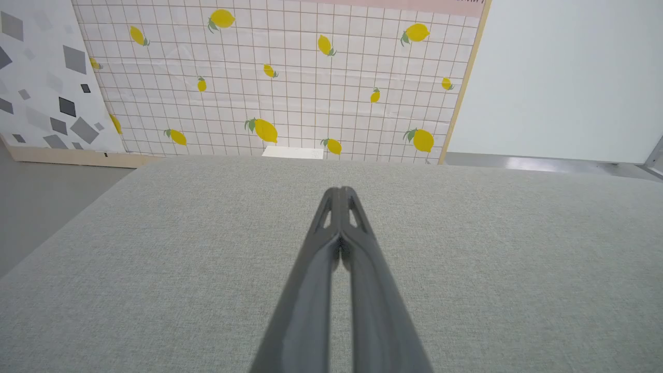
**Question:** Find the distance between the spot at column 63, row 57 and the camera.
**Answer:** 32.2 in.

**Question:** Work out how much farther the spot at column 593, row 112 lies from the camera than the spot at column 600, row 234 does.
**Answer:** 29.5 in.

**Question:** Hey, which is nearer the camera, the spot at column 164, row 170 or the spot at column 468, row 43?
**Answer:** The spot at column 164, row 170.

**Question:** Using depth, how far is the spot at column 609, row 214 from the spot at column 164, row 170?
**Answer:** 26.7 in.

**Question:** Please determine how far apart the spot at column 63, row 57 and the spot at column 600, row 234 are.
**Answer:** 56.0 in.

